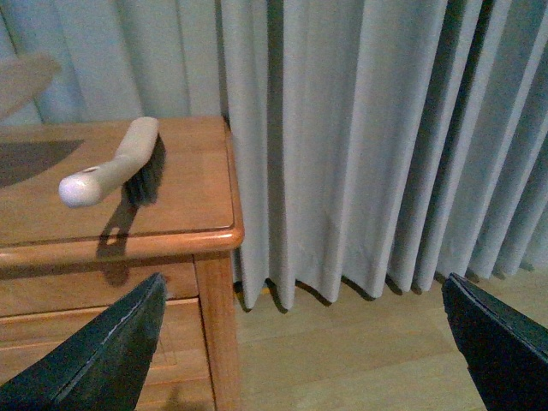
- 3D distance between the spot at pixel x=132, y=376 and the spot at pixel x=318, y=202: 757 millimetres
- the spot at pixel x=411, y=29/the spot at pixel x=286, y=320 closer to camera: The spot at pixel x=411, y=29
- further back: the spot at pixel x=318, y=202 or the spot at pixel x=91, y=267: The spot at pixel x=318, y=202
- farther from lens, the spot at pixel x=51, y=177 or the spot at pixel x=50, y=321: The spot at pixel x=51, y=177
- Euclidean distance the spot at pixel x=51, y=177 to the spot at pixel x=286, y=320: 663 millimetres
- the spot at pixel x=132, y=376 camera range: 82 millimetres
